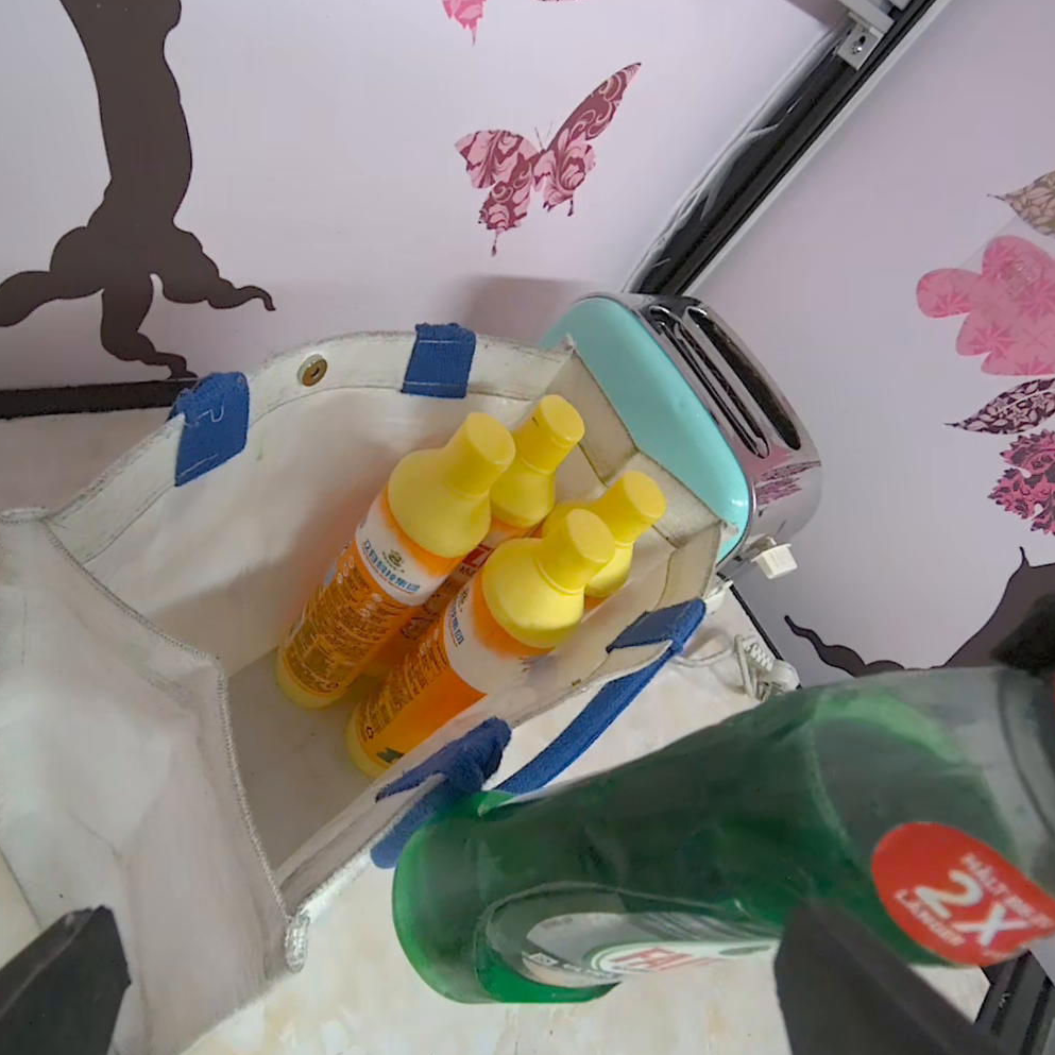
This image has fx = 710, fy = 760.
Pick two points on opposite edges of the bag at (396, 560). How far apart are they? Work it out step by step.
Real size ≈ 37.4 cm
Edge pixels: (2, 850), (610, 403)
Apparent size = √((610 - 2)² + (850 - 403)²) = 755 px
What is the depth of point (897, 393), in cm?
72.7
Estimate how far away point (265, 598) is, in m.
0.435
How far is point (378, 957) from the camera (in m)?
0.415
